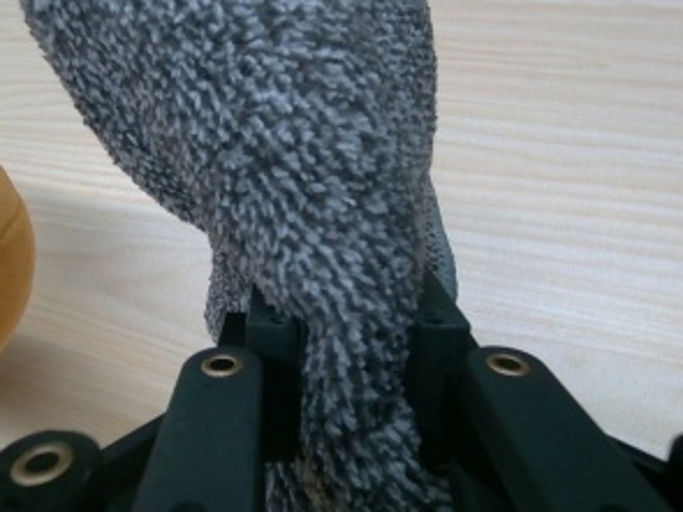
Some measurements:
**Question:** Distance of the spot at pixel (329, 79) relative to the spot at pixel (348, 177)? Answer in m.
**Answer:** That's roughly 0.015m.

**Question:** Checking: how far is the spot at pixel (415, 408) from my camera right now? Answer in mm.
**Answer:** 78mm or so.

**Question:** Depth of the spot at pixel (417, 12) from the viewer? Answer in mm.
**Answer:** It's about 96mm away.

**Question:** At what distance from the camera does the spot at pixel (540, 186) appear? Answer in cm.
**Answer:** That's 24.5cm.

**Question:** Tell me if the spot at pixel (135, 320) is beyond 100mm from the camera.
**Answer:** Yes.

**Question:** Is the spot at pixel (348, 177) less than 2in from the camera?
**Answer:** No.

